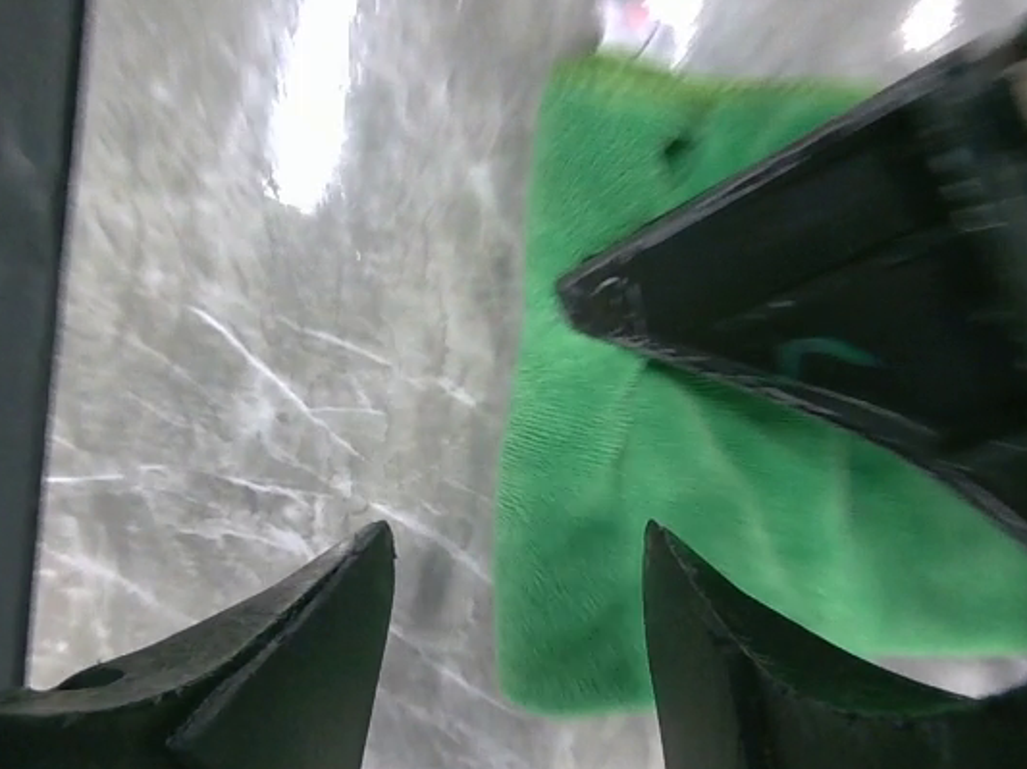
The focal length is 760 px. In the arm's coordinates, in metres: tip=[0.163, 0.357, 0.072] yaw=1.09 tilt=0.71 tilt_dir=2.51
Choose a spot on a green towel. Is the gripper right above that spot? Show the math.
Green towel: at (827, 527)
Where the gripper would land: (503, 502)
Error right in the picture ≈ 0.086 m
Error up in the picture ≈ -0.011 m
Picture right, in the arm's axes = (cos(yaw), sin(yaw)) = (cos(1.09), sin(1.09)) = (0.462, 0.887)
Picture up, in the arm's axes = (-sin(yaw), cos(yaw)) = (-0.887, 0.462)
Move = error right * picture right + error up * picture up = 0.086 * (0.462, 0.887) + (-0.011) * (-0.887, 0.462) = (0.049, 0.071) m
New position = tip + move = (0.163, 0.357) + (0.049, 0.071) = (0.212, 0.428) m
Length of the move = sqrt(0.049^2 + 0.071^2) = 0.086 m
Lined up (within 0.02 m)? 0.086 >= 0.02, so no
